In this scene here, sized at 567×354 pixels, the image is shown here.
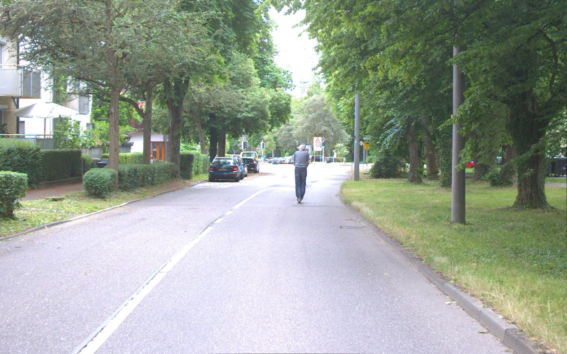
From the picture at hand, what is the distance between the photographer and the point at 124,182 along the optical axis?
33957mm

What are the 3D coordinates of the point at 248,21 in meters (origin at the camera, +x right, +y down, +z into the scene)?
(-1.74, -7.88, 52.87)

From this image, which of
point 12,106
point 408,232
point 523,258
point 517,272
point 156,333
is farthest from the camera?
point 12,106

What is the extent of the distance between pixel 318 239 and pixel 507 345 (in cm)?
1004

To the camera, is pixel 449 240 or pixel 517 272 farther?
pixel 449 240

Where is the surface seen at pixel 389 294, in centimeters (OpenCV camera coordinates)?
(118, 132, 1108)

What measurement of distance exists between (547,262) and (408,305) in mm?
4111

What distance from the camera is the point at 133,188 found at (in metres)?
35.4

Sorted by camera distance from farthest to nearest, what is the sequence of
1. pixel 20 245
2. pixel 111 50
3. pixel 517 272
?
1. pixel 111 50
2. pixel 20 245
3. pixel 517 272

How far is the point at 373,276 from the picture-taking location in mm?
12627

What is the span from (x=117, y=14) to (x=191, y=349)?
27.1m

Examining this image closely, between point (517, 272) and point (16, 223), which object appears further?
point (16, 223)

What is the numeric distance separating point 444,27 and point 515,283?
7.50m

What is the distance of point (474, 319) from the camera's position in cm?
949

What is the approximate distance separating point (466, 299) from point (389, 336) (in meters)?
1.88

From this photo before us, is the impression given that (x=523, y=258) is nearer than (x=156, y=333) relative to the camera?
No

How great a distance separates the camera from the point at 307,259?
14690 millimetres

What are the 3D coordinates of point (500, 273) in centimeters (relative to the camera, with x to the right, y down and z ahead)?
(252, 114, 1166)

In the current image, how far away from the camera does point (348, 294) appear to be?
1104 centimetres

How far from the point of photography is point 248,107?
241ft

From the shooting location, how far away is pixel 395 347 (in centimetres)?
812

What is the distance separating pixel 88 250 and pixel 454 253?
559cm

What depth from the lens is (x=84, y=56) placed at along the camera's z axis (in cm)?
3438
